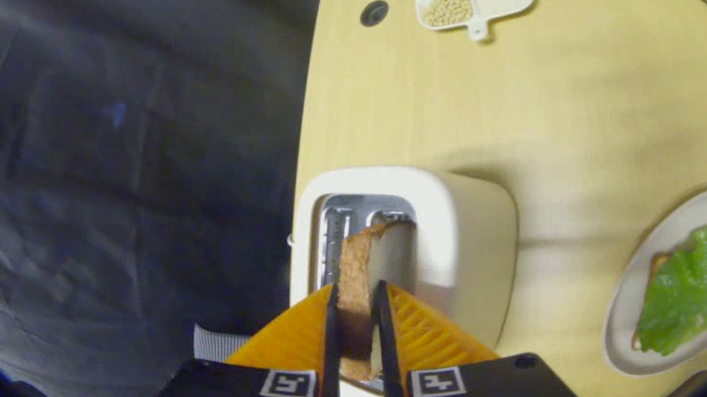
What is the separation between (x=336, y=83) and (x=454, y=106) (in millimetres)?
199

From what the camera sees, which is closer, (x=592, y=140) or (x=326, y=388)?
(x=326, y=388)

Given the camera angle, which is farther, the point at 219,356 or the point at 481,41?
the point at 219,356

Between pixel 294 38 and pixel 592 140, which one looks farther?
pixel 294 38

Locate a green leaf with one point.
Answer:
(697,284)

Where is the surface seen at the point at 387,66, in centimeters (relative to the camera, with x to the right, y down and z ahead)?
(4.4, -19.8, 37.0)

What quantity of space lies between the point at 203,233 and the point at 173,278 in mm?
142

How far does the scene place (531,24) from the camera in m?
0.245

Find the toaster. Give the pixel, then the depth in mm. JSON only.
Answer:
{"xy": [460, 232], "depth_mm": 142}

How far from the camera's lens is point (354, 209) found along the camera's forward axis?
19.0cm

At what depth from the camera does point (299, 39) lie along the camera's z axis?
0.578 metres

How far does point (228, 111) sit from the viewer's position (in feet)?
1.825

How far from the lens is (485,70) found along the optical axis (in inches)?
11.20

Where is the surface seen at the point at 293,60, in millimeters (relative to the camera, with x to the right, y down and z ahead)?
(-133, -335, 593)

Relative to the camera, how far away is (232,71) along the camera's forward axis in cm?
52.9

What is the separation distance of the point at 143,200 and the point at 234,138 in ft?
0.778

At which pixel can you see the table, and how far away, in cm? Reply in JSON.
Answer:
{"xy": [554, 99], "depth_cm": 23.8}

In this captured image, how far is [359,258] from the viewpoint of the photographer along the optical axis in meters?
0.137

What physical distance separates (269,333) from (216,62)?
58.1cm

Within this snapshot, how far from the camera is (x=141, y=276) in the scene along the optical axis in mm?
523
